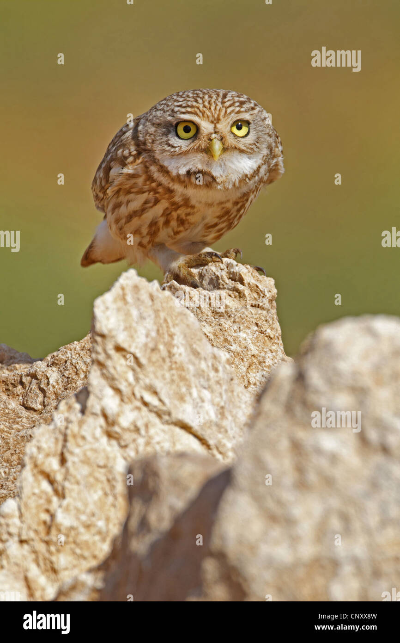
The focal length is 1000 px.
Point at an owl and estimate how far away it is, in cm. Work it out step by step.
Position in the image: (183, 180)
Opposite edges: (88, 265), (256, 103)
Span in pixels = √((256 − 88)² + (265 − 103)²) = 233 px
Physical span ≈ 19.0 cm
Depth = focal length × physical span ÷ span in pixels = 1000 × 19.0 ÷ 233 = 81.5 cm
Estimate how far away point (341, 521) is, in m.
0.413
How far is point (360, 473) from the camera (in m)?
0.413
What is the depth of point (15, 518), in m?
0.477
